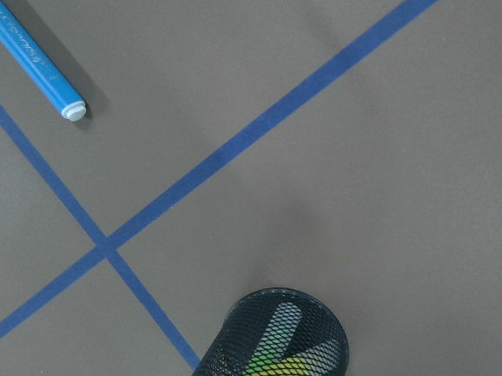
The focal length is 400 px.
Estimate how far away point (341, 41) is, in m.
0.209
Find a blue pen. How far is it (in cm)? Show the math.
Position in the image: (16, 39)
Endpoints: (26, 71), (45, 55)
Size in pixels = sqrt((45 - 26)^2 + (71 - 55)^2) = 25 px
Actual size: about 1.5 cm
Depth = focal length * actual size / size in pixels = 400 * 1.5 / 25 = 24.0 cm
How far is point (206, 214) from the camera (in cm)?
24.7
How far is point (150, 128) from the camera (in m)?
0.242
